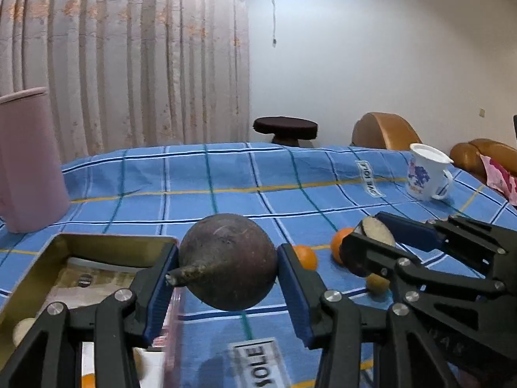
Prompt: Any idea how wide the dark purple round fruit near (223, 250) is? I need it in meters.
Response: 0.047

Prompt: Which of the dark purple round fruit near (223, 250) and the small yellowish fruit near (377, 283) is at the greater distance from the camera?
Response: small yellowish fruit

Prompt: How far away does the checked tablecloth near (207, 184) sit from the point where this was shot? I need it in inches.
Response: 16.1

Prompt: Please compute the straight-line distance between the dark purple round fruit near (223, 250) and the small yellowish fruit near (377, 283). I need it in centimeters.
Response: 18.6

